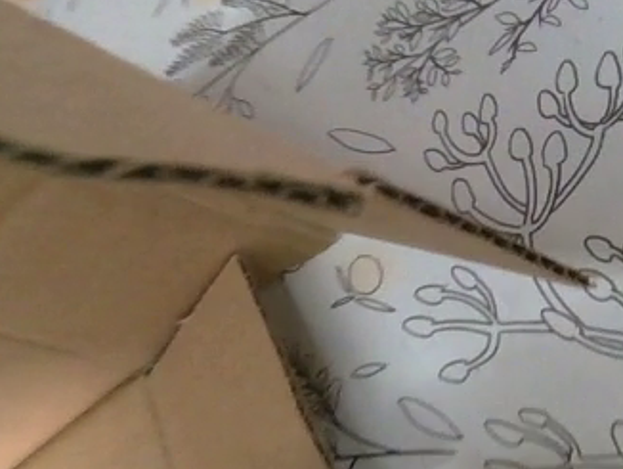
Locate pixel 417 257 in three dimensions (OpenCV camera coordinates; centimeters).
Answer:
(1.7, 0.4, 12.1)

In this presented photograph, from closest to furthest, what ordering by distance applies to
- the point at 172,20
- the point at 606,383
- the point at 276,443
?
1. the point at 606,383
2. the point at 276,443
3. the point at 172,20

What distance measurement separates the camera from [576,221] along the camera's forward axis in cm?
10.7

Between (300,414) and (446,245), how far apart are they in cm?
3.4

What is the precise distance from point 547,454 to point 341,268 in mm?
44

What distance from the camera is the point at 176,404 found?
14.7cm

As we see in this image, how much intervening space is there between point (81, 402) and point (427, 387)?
0.08m

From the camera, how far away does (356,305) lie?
128 mm

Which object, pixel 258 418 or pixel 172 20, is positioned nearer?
pixel 258 418

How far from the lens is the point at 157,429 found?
15.2 cm

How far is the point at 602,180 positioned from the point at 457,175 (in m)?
0.02

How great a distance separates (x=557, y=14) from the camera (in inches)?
4.37

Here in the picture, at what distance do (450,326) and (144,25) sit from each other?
0.328 ft

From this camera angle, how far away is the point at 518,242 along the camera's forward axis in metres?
0.11

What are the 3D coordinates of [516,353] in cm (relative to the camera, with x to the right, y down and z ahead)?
(3.0, 1.7, 11.0)

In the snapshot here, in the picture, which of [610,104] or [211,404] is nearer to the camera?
[610,104]

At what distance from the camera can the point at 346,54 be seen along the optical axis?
0.13 m

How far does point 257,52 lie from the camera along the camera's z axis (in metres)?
0.15

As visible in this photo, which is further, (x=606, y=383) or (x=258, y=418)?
(x=258, y=418)

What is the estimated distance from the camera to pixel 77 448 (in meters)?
0.17

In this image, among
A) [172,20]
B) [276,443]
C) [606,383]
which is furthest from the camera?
[172,20]

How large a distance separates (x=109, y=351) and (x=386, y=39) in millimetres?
79

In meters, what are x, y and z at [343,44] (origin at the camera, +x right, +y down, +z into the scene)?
(0.005, -0.033, 0.134)
